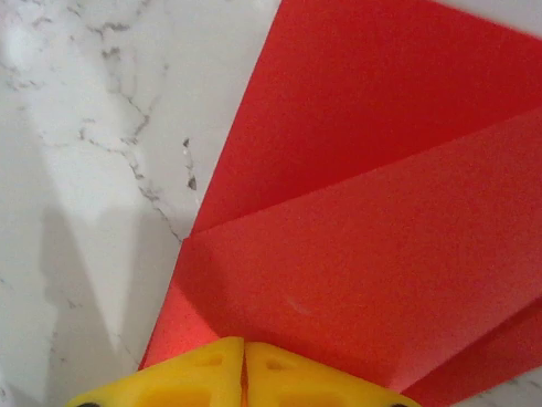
In this image, the depth of point (534, 157) is roughly 0.07m.
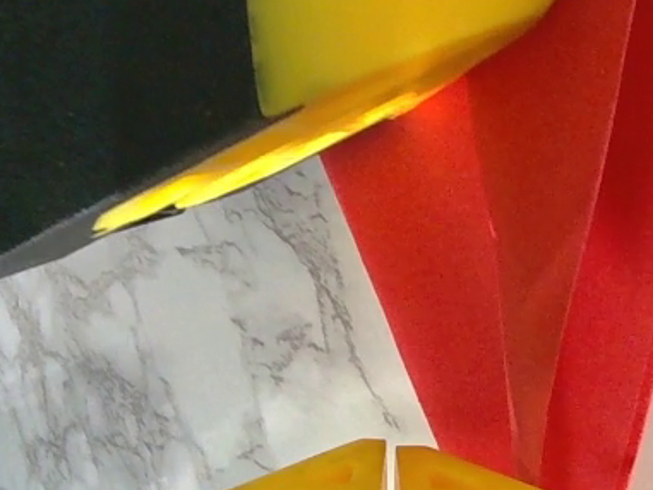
In this image, the depth of point (360, 430) is roughly 0.13m.
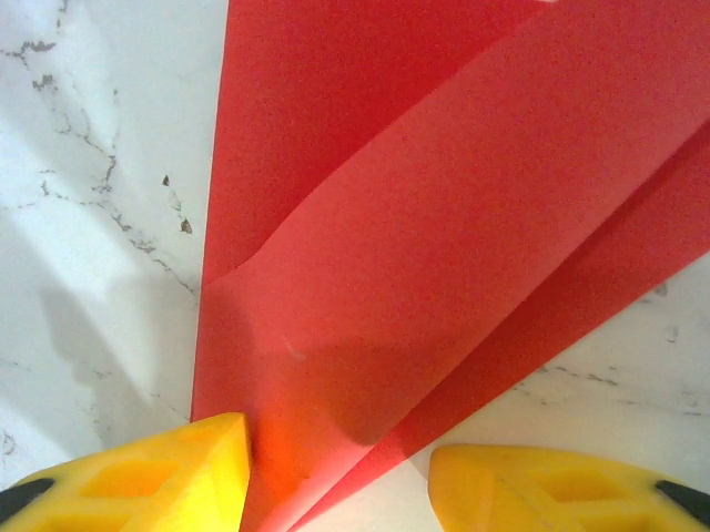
In this image, the depth of point (47, 129) is roughly 0.08m.
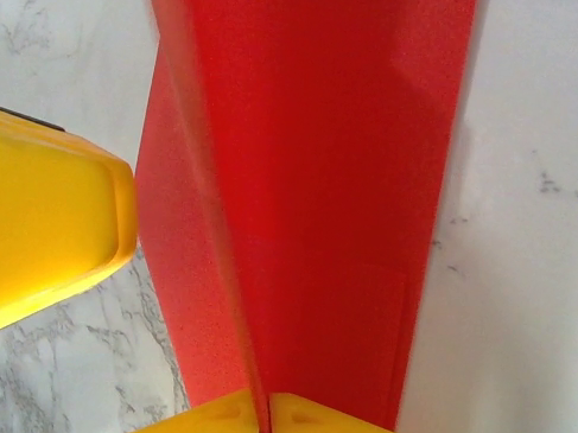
In this image, the depth of point (379, 26) is roughly 0.09m.
